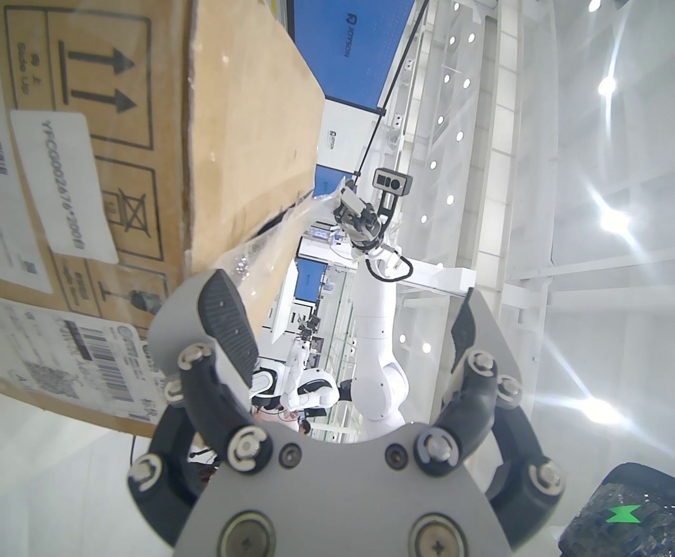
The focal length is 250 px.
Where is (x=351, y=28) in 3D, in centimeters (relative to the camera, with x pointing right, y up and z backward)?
(5.3, 213.7, -203.6)

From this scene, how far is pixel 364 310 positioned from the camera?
1.833 ft

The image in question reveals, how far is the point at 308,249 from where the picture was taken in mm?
7592

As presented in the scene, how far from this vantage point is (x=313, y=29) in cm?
210.3

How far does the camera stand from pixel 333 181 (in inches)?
180.35

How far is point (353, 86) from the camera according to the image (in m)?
2.618

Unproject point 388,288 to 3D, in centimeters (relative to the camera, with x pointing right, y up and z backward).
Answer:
(9.6, -2.2, -55.3)

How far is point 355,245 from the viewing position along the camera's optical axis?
1.631 ft

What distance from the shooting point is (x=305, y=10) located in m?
1.950

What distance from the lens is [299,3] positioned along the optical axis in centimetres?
190.8

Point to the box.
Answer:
(104,157)
